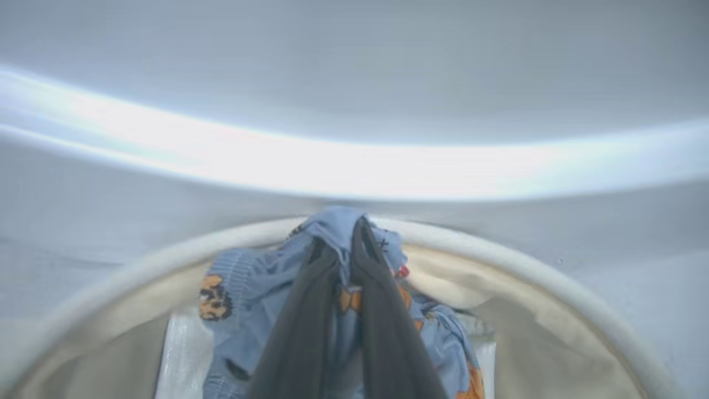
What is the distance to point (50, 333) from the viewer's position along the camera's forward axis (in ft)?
0.393
